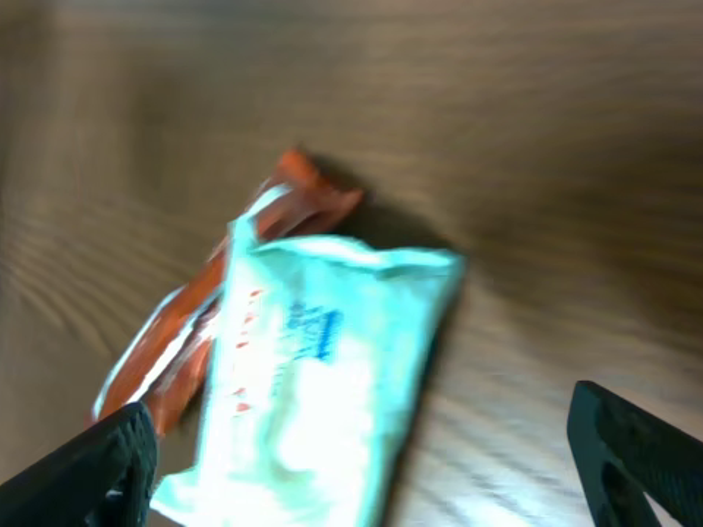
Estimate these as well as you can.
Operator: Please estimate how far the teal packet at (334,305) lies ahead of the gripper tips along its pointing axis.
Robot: 5.7 centimeters
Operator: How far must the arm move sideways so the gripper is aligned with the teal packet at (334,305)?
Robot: left: 0.5 centimeters
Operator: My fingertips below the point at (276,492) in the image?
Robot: no
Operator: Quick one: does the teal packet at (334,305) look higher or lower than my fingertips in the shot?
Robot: higher
